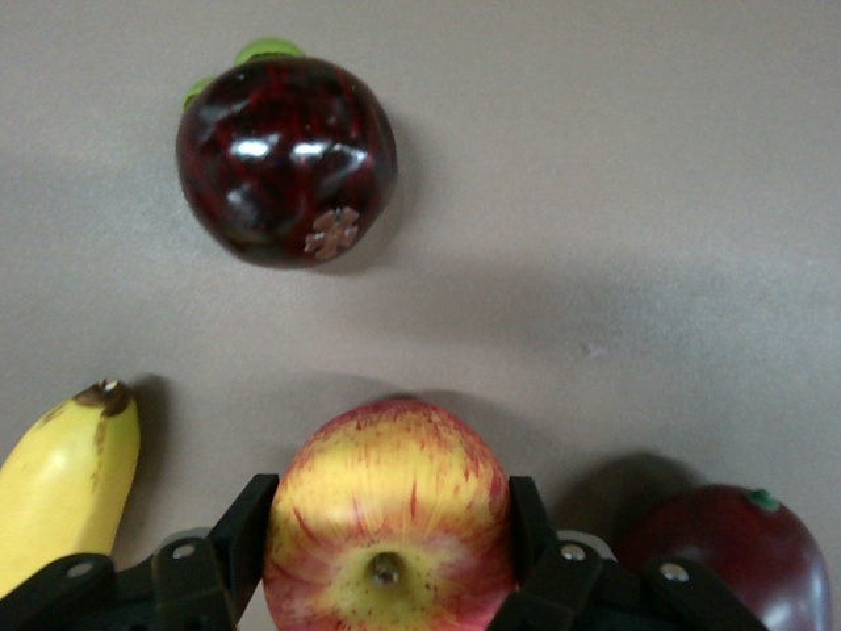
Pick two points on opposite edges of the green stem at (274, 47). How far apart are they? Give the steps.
True span ≈ 1.6 cm
Endpoints: (239, 53), (296, 45)
Apparent span = √((296 − 239)² + (53 − 45)²) = 58 px
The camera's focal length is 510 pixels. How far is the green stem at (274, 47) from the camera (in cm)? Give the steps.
Distance from the camera = focal length × true span ÷ apparent span = 510 × 1.6 ÷ 58 = 14.1 cm
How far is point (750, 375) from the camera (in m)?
0.185
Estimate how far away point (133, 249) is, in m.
0.179
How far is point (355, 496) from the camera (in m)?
0.122
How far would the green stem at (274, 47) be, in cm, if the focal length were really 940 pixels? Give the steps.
Distance from the camera = focal length × true span ÷ apparent span = 940 × 1.6 ÷ 58 = 25.9 cm
